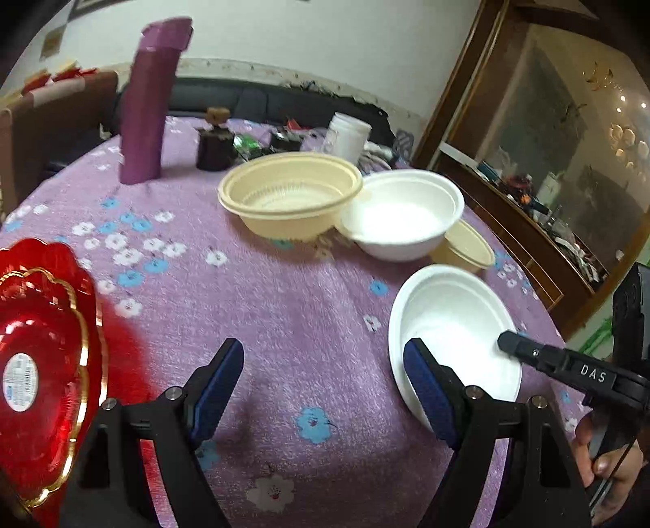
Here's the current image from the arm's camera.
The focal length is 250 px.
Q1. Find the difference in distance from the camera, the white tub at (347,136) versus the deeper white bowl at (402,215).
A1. 14.6 centimeters

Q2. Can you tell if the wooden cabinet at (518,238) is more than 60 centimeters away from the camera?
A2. yes

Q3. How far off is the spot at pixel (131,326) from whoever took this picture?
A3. 12.9 centimeters

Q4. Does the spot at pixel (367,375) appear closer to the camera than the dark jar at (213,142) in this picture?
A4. yes

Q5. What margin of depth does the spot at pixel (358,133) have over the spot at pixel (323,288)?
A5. 22.5 centimeters

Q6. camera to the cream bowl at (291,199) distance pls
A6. 29.5 centimeters

